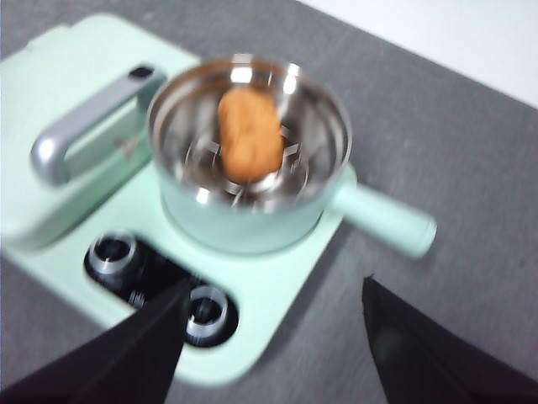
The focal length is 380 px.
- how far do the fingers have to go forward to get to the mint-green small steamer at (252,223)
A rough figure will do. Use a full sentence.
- Counting only the direction the gripper points, the mint-green small steamer is ahead of the jaw tips by 14 centimeters.
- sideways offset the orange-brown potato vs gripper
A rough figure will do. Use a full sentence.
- The side offset from the fingertips to the orange-brown potato works out to 2 centimeters to the left.
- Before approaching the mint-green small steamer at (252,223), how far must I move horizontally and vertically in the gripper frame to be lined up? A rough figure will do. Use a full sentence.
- The in-plane displacement from the gripper axis to the mint-green small steamer at (252,223) amounts to 2 centimeters to the left and 4 centimeters down.
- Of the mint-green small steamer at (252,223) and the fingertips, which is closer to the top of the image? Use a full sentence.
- The mint-green small steamer at (252,223) is nearer the top of the image than the fingertips.
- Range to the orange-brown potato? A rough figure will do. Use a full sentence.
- In this image, the depth of the orange-brown potato is roughly 29 centimeters.
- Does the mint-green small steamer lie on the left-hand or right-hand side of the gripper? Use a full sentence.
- The side of the gripper that the mint-green small steamer is on is the left.
